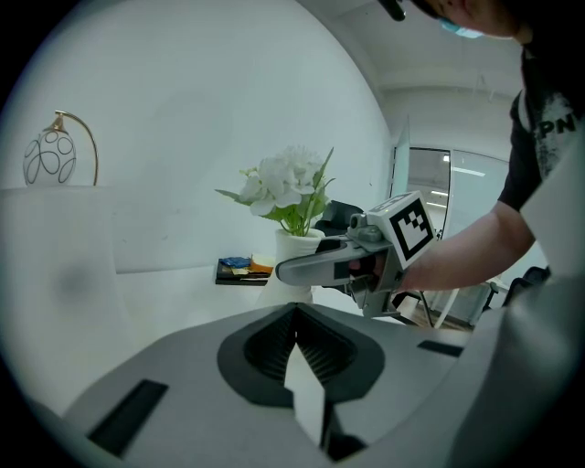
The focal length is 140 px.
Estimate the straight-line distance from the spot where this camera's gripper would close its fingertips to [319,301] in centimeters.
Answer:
29.1

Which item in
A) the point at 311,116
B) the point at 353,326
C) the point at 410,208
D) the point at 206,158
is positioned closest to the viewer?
the point at 353,326

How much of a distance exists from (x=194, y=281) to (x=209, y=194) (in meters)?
0.269

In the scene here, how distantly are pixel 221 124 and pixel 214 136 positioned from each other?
49mm

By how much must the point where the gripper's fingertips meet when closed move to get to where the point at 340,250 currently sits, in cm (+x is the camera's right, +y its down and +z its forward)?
(4.9, -3.4, 5.0)

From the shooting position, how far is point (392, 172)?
1765 mm

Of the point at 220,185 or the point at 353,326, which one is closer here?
the point at 353,326

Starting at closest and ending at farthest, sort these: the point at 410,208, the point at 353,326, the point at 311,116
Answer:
the point at 353,326 < the point at 410,208 < the point at 311,116

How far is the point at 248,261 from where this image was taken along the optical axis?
45.6 cm

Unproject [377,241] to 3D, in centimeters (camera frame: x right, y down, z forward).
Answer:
(9.7, 0.8, 14.3)

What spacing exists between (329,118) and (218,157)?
690mm

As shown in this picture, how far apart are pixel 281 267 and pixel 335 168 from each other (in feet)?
2.724

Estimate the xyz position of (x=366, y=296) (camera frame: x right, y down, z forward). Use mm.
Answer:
(94, 80, 157)

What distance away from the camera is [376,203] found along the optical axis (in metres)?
1.511

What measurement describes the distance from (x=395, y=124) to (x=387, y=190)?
983 mm

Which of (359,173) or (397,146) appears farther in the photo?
(397,146)

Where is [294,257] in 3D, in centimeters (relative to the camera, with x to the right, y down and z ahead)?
(0.2, 2.7, 16.2)

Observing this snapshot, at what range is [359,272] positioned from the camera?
0.494 ft

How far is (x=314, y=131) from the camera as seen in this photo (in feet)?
1.998

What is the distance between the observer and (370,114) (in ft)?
3.301

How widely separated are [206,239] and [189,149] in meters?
0.289

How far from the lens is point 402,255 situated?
121 millimetres

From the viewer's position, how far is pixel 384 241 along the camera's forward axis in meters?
0.137

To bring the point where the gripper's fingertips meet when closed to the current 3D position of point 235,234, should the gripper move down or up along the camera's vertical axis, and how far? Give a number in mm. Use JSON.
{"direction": "up", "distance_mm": 54}

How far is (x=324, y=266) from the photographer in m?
0.145

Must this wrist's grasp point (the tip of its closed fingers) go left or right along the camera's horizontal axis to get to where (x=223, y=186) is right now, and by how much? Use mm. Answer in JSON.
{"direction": "left", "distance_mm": 238}
